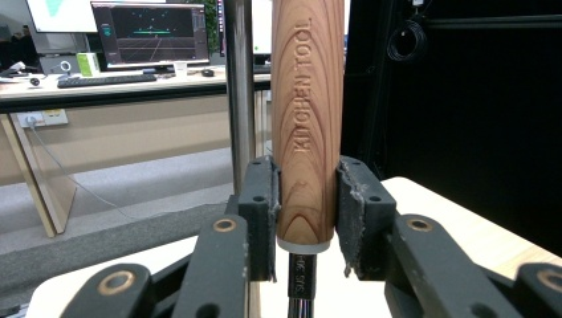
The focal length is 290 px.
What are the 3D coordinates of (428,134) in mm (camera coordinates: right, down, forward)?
(708, -119, 1374)

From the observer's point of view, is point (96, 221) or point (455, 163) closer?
point (455, 163)

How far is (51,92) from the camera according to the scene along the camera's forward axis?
3.536 ft

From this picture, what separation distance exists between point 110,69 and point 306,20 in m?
1.973

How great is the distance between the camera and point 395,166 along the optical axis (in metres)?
1.581

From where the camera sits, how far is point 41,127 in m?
1.325

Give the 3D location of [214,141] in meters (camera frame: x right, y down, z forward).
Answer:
(-0.409, -0.111, 1.757)

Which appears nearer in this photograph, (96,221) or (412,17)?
(412,17)

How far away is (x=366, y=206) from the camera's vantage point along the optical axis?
0.252ft

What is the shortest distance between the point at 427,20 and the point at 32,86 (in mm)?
1825

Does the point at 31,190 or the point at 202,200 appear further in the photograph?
the point at 202,200

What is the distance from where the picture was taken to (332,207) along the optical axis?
0.355ft

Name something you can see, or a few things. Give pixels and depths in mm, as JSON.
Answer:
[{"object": "wooden handle", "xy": [308, 126], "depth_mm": 98}, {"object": "pole", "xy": [240, 93], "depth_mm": 198}, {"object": "monitor", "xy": [150, 32], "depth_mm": 1726}]

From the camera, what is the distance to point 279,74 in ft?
0.329

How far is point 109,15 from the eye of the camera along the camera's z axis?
1.600 m

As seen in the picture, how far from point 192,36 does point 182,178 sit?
3.266 ft

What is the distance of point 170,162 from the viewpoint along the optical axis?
2389mm

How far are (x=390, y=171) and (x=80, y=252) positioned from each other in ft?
5.476
